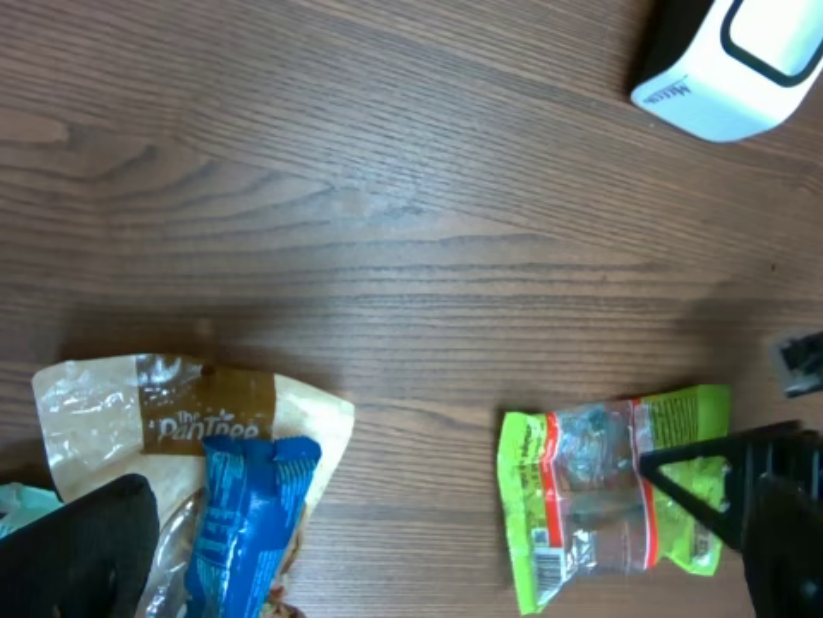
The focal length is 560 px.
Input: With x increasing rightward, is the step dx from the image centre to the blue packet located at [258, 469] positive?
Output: no
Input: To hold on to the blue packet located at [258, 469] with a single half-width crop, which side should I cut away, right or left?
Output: right
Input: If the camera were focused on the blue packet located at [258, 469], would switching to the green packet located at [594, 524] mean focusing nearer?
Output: no
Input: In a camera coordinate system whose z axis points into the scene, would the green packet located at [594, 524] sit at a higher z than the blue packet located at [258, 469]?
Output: yes
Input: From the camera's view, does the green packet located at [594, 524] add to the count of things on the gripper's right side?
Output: yes
